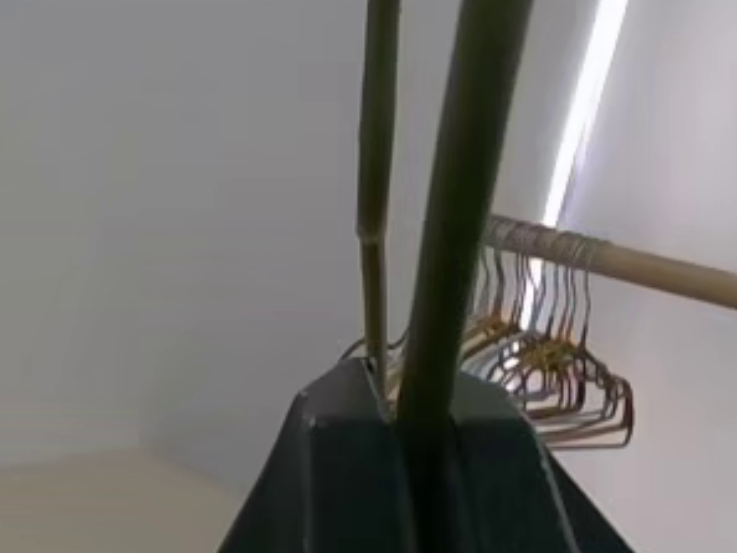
the spot at pixel [596, 529] distance from viewpoint	2.7 inches
the spot at pixel [457, 145] z-depth	2.6 inches
the spot at pixel [457, 266]/the spot at pixel [500, 283] closer to camera	the spot at pixel [457, 266]
Euclidean the spot at pixel [500, 283]–the spot at pixel [596, 529]	32.3 inches
depth at the spot at pixel [512, 442]	2.9 inches
line length the spot at pixel [457, 145] to the spot at pixel [457, 266]	0.4 inches
